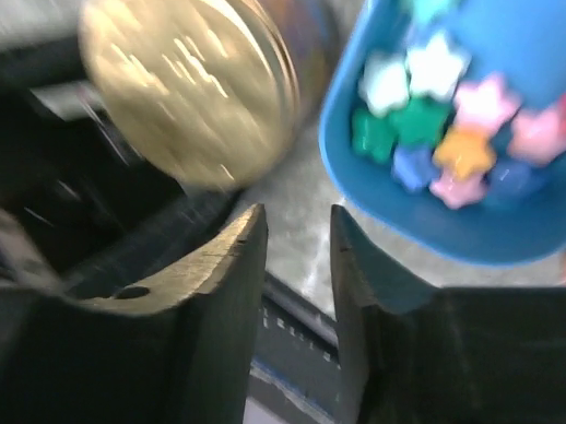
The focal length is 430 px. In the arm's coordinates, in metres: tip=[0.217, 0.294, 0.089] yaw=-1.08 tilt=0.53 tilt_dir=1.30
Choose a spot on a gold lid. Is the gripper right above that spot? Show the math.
Gold lid: at (180, 72)
Going straight down, the gripper lands at: (336, 165)
Error right in the picture ≈ -0.047 m
Error up in the picture ≈ 0.043 m
Picture right, in the arm's axes = (cos(yaw), sin(yaw)) = (cos(-1.08), sin(-1.08)) = (0.471, -0.882)
Picture up, in the arm's axes = (-sin(yaw), cos(yaw)) = (0.882, 0.471)
Move = error right · picture right + error up · picture up = -0.047 · (0.471, -0.882) + 0.043 · (0.882, 0.471) = (0.016, 0.062) m
Goal = tip + move = (0.217, 0.294) + (0.016, 0.062) = (0.233, 0.356) m
Distance to move = √(0.016² + 0.062²) = 0.064 m
Lined up (within 0.02 m)? 0.064 ≥ 0.02, so no
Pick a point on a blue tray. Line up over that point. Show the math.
Blue tray: at (542, 22)
Going straight down, the gripper lands at: (336, 165)
Error right in the picture ≈ 0.067 m
Error up in the picture ≈ 0.057 m
Picture right, in the arm's axes = (cos(yaw), sin(yaw)) = (cos(-1.08), sin(-1.08)) = (0.471, -0.882)
Picture up, in the arm's axes = (-sin(yaw), cos(yaw)) = (0.882, 0.471)
Move = error right · picture right + error up · picture up = 0.067 · (0.471, -0.882) + 0.057 · (0.882, 0.471) = (0.082, -0.032) m
Goal = tip + move = (0.217, 0.294) + (0.082, -0.032) = (0.299, 0.262) m
Distance to move = √(0.082² + (-0.032)²) = 0.088 m
Already lined up (within 0.02 m)? 0.088 ≥ 0.02, so no
